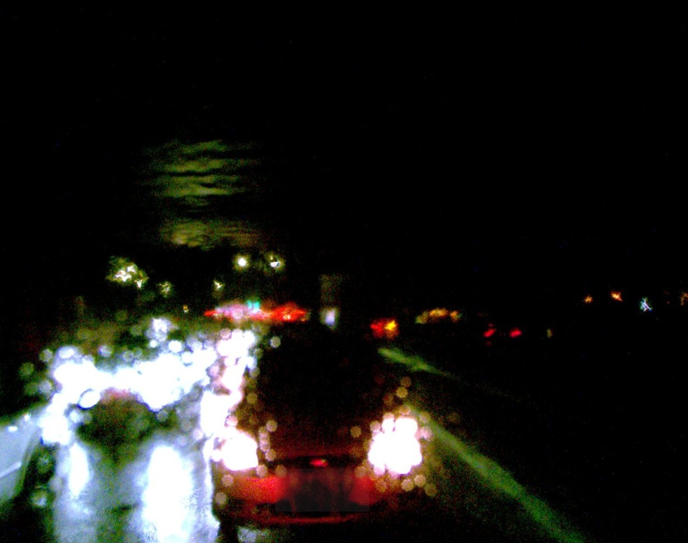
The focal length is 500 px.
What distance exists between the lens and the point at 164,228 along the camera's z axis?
17.7 metres

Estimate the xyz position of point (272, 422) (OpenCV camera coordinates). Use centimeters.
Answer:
(-58, 119, 387)

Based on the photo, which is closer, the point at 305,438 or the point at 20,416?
the point at 305,438

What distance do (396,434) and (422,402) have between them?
5.54 meters

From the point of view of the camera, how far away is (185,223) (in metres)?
16.8

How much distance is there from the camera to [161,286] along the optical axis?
2877 inches

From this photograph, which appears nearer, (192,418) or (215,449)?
(215,449)

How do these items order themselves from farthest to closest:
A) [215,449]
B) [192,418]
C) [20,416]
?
[192,418]
[20,416]
[215,449]

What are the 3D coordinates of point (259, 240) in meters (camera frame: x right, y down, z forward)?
(-3.48, -1.27, 20.58)

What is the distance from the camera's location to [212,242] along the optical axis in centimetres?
2078

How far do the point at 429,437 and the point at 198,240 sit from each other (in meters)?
16.2

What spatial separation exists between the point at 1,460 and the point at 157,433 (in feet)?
14.3

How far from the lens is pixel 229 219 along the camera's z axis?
16488mm

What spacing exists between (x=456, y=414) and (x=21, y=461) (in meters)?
6.12

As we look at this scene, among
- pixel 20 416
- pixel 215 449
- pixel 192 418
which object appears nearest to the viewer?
pixel 215 449

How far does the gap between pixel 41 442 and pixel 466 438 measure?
4.77 m

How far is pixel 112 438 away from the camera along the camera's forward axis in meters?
7.61

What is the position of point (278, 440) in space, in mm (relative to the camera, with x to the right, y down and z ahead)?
(-490, 1255, 3622)

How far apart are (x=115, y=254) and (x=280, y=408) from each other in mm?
21111

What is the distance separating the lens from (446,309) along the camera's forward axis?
71111 millimetres

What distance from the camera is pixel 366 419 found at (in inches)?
160

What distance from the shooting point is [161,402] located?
8.10 meters
